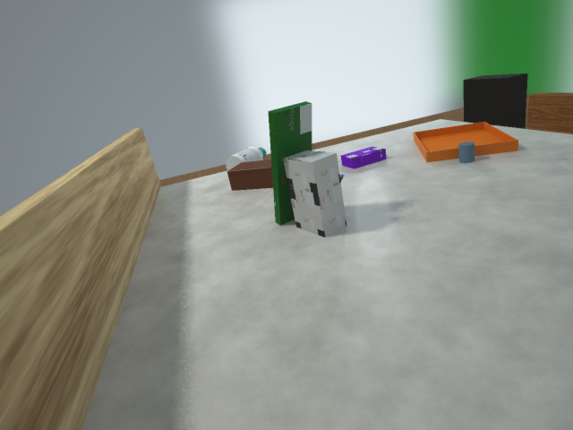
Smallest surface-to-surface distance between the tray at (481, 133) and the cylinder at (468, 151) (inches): 0.4
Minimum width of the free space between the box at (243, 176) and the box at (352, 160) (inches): 4.9
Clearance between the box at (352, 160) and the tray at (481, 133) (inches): 2.8
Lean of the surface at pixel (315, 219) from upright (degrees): 0
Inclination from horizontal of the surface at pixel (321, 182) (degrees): 90
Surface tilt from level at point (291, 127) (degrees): 76
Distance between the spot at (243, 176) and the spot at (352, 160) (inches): 8.9
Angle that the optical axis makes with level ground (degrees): 21
